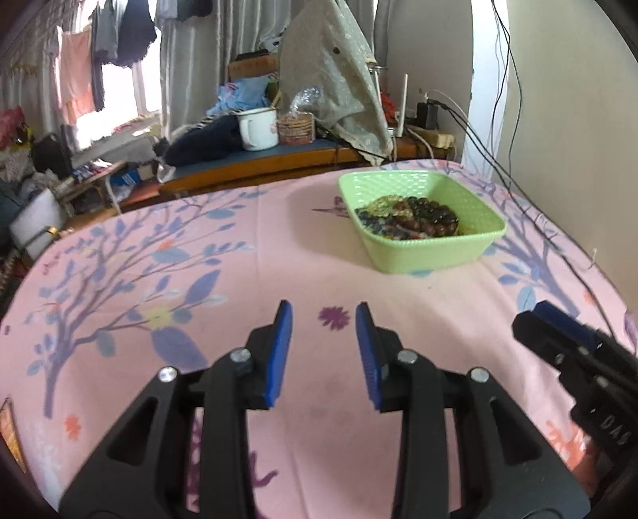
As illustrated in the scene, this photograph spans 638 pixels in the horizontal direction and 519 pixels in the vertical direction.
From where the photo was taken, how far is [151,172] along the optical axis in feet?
4.792

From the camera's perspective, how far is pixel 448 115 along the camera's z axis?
18.86 inches

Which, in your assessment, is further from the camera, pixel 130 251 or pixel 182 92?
pixel 182 92

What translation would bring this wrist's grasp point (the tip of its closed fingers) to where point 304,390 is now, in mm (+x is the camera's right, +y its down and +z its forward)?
(-13, 62, 23)

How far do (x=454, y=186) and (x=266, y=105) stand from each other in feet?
2.731

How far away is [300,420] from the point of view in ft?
0.445

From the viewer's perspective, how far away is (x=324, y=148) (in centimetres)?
47.0

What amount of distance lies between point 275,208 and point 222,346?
0.230 meters

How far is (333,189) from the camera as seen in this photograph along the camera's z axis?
1.332 ft

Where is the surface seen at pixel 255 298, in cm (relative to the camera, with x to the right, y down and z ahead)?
(-6.3, 4.3, 22.2)

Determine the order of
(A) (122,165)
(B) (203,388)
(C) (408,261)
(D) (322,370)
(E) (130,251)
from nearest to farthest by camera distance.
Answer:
(B) (203,388) < (D) (322,370) < (C) (408,261) < (E) (130,251) < (A) (122,165)

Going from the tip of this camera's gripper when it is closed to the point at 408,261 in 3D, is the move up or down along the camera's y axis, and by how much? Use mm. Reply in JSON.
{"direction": "up", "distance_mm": 27}

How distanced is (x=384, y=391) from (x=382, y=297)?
157 millimetres

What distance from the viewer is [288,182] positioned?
0.439 meters

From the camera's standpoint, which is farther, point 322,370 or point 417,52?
point 417,52

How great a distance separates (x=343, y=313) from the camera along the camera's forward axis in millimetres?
206

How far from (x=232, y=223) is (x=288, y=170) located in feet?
0.670

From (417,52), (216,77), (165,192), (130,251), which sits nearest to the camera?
(130,251)

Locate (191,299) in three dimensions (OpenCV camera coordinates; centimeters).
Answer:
(-13.3, 4.8, 22.0)

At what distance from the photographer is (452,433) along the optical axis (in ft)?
0.381

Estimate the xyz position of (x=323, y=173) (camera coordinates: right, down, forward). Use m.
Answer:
(0.001, -0.152, 0.461)

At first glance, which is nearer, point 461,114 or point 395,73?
point 461,114

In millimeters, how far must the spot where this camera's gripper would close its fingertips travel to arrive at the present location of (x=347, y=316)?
77

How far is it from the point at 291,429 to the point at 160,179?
5.377 feet

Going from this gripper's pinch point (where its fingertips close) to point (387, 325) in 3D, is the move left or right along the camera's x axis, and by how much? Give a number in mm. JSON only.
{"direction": "right", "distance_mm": 54}

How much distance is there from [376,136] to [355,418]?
48.1cm

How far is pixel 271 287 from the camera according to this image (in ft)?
0.765
